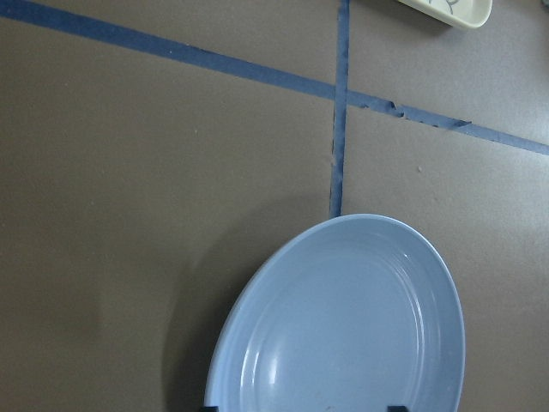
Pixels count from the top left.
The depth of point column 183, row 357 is 8 inches.
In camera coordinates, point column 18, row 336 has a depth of 7 inches.
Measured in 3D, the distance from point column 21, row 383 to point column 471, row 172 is 13 inches.
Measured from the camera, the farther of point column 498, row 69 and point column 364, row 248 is point column 498, row 69.
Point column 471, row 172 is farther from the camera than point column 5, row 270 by 7 inches.
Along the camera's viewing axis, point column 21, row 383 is 7 inches out.
